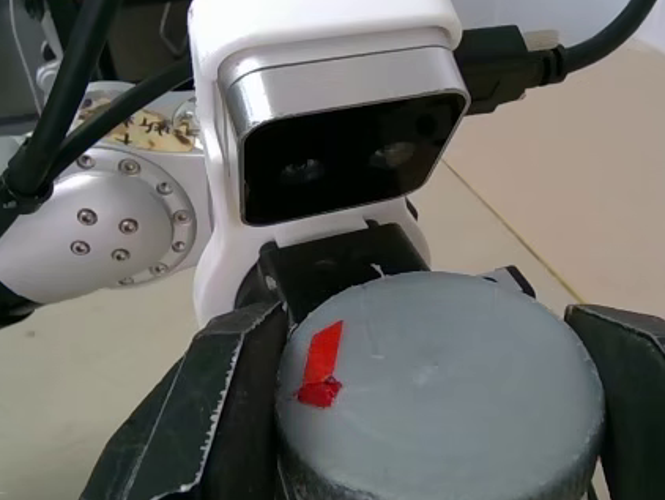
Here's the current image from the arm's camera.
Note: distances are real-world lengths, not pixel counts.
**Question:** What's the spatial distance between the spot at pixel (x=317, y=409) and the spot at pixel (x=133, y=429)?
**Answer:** 0.027 meters

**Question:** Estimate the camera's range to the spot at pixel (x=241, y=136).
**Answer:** 0.108 meters

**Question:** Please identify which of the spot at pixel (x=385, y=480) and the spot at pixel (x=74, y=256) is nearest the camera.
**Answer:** the spot at pixel (x=385, y=480)

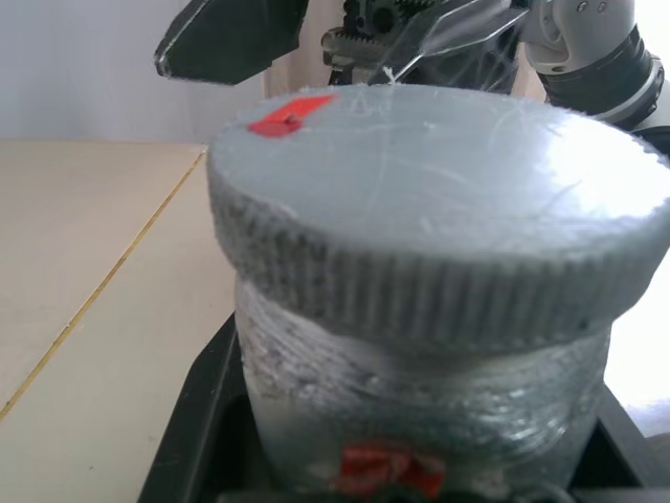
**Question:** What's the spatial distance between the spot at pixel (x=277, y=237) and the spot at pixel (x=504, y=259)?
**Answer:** 0.026 meters

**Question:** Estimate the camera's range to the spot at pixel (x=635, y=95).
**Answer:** 0.232 meters

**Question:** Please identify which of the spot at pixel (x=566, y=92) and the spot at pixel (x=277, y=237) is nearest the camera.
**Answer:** the spot at pixel (x=277, y=237)

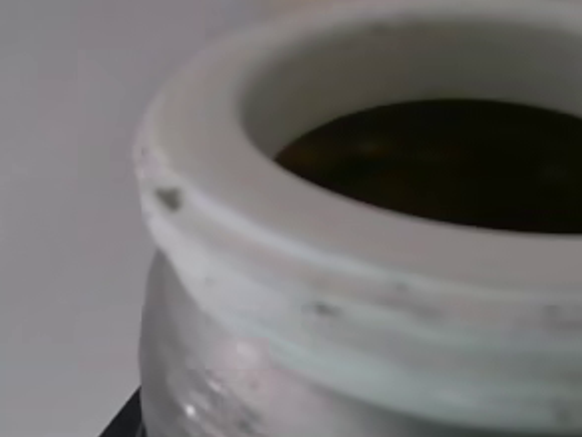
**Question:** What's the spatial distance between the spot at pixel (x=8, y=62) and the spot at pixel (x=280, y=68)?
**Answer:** 0.856 meters

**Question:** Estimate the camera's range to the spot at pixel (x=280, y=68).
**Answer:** 0.064 meters

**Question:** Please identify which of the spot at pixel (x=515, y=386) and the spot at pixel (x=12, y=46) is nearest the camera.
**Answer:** the spot at pixel (x=515, y=386)

